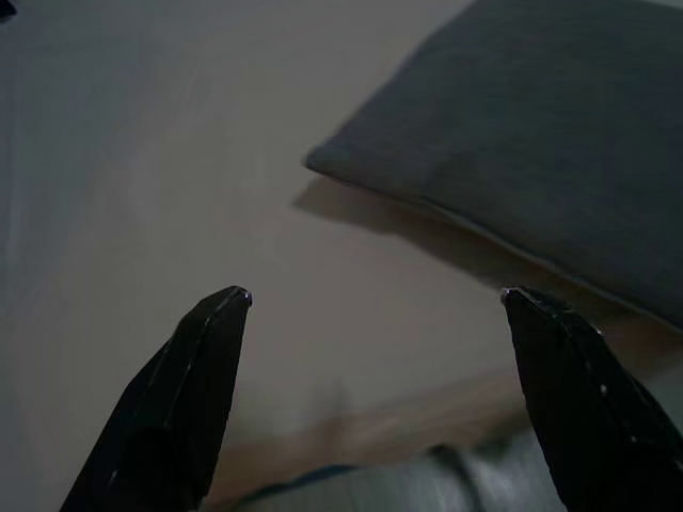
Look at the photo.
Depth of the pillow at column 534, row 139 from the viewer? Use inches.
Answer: Roughly 10.1 inches.
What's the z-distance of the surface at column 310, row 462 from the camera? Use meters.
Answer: Roughly 0.291 meters.
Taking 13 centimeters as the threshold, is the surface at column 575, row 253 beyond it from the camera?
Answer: Yes.
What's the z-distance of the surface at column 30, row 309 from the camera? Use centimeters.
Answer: Roughly 35.8 centimeters.
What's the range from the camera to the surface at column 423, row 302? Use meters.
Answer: Roughly 0.323 meters.
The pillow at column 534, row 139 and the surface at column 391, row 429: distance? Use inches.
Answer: Roughly 8.0 inches.
